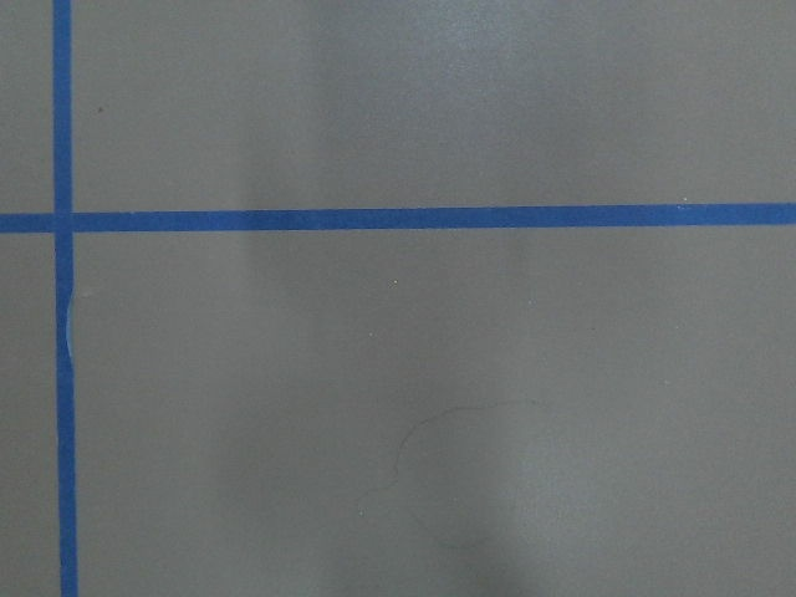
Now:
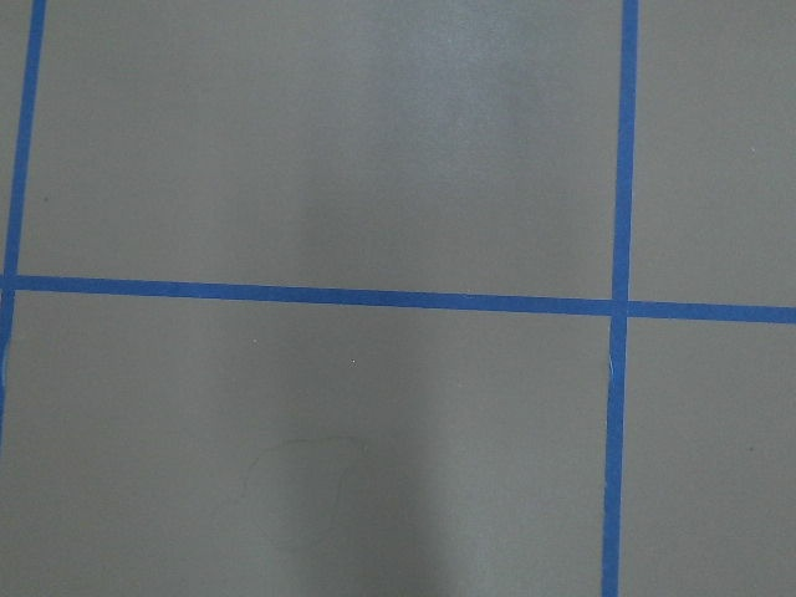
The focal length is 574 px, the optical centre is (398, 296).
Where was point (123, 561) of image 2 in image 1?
[244, 568]
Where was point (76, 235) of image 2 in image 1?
[145, 155]
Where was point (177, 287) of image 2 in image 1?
[285, 217]
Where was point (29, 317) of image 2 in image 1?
[94, 267]
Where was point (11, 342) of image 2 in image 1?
[74, 301]
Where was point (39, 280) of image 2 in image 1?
[102, 218]
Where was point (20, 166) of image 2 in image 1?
[62, 66]
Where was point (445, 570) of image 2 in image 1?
[662, 564]
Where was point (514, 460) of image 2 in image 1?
[751, 422]
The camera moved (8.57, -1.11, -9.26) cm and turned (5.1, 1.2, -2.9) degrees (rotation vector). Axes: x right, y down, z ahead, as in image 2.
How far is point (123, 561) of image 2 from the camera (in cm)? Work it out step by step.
Same point in image 1: (244, 568)
Lens distortion: small
Without the rotation = (244, 568) rotated by (-5.1, -1.2, 2.9) degrees = (208, 626)
Shift in x = 208 - 123 = 85 px
Pixels from centre = 208 - 398 = -190 px
Depth = (focal length · move right - pixels from centre · move ahead) / shift = (574 · 8.57 - (-190) · (-9.26)) / 85 = (4919.18 - 1759.4) / 85 = 3159.78 / 85 = 37.2 cm
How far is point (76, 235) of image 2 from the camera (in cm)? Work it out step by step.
Same point in image 1: (145, 155)
Lens distortion: small
Without the rotation = (145, 155) rotated by (-5.1, -1.2, 2.9) degrees = (142, 194)
Shift in x = 142 - 76 = 66 px
Pixels from centre = 142 - 398 = -256 px
Depth = (focal length · move right - pixels from centre · move ahead) / shift = (574 · 8.57 - (-256) · (-9.26)) / 66 = (4919.18 - 2370.56) / 66 = 2548.62 / 66 = 38.6 cm
